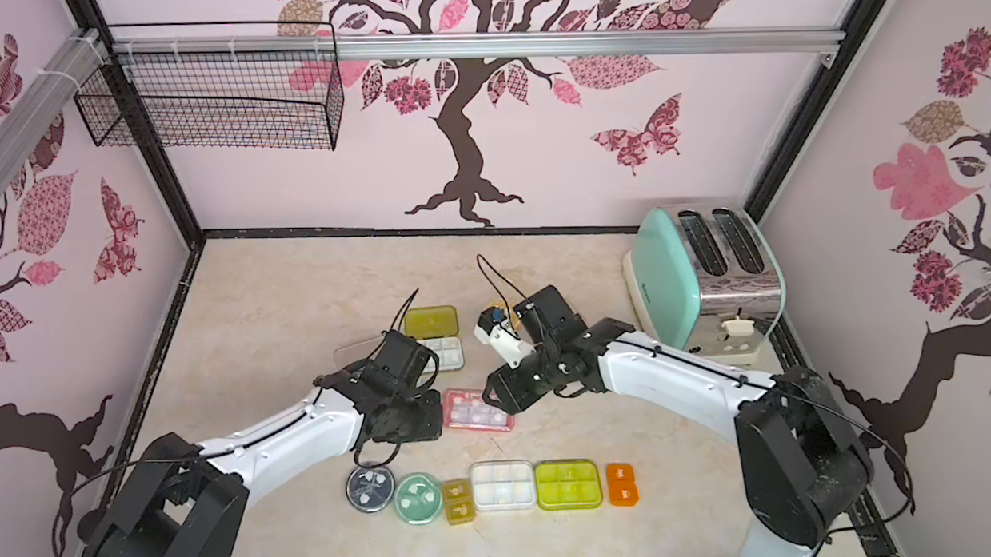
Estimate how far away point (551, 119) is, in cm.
109.2
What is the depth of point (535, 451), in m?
0.928
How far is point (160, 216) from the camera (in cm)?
115.7
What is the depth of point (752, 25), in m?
0.968
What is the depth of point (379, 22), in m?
0.935
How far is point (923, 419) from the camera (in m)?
0.829
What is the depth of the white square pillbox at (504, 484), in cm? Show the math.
Edges: (473, 484), (536, 484)
Real size ≈ 9.6 cm
Size in pixels = 536 - 473 = 63 px
Focal length ≈ 580 px
Depth = focal length * real size / size in pixels = 580 * 9.6 / 63 = 88.4 cm
